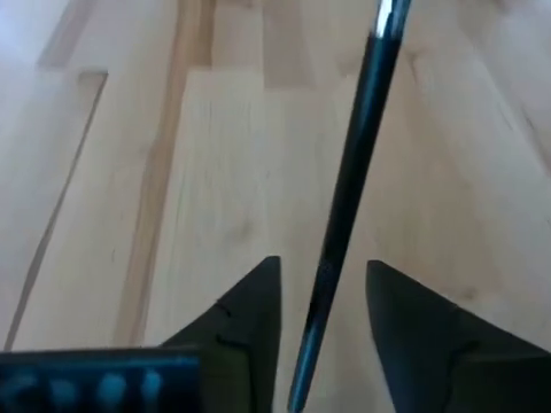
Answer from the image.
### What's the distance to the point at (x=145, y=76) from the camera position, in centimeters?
Around 21.4 cm.

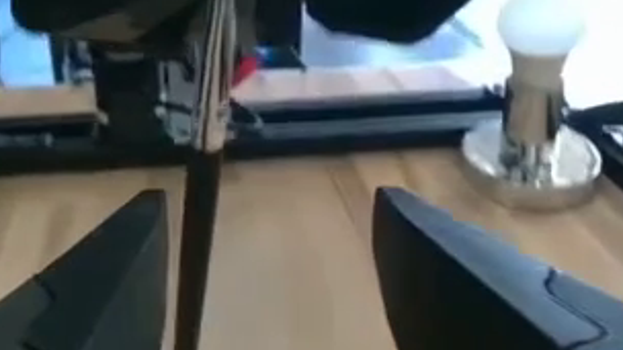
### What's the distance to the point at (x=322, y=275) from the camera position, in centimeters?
Around 42.7 cm.

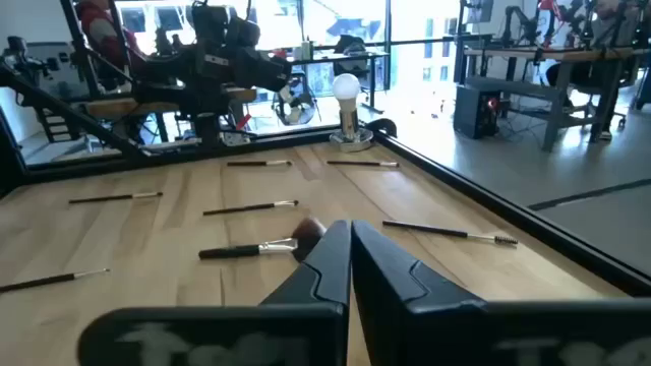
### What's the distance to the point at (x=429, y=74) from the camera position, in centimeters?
Around 445.8 cm.

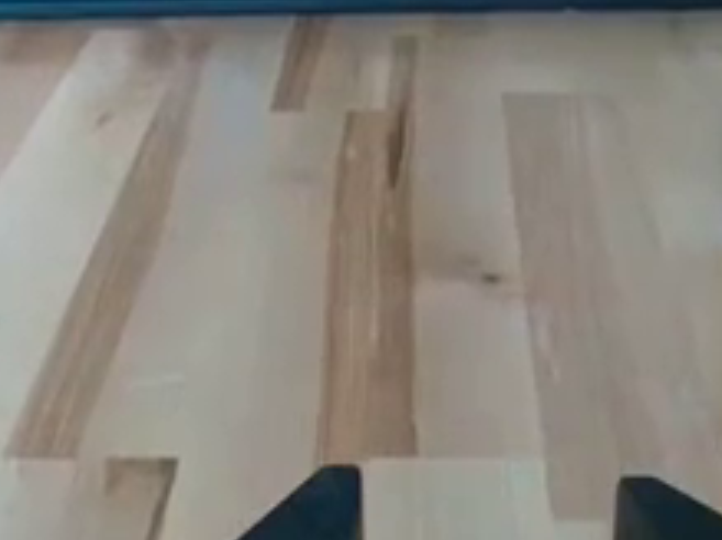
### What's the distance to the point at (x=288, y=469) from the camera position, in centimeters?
Around 25.3 cm.

